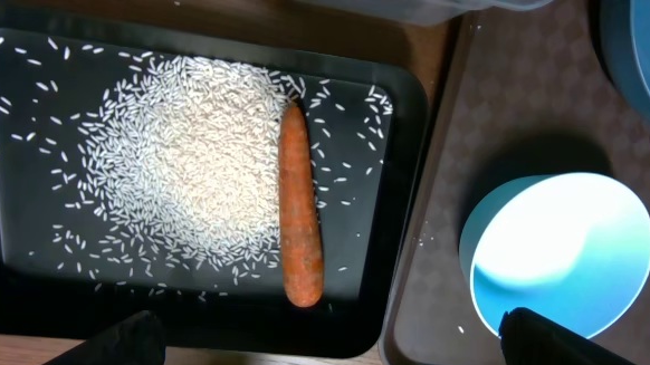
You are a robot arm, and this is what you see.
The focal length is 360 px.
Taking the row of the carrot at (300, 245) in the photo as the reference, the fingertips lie below it.
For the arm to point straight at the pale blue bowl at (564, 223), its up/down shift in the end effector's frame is 6 cm down.
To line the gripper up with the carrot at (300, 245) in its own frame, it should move 2 cm to the left and 5 cm down.
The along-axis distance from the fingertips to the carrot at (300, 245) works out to 12 cm.
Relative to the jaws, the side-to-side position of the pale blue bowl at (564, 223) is 17 cm to the right.
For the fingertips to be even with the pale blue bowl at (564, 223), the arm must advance 16 cm.
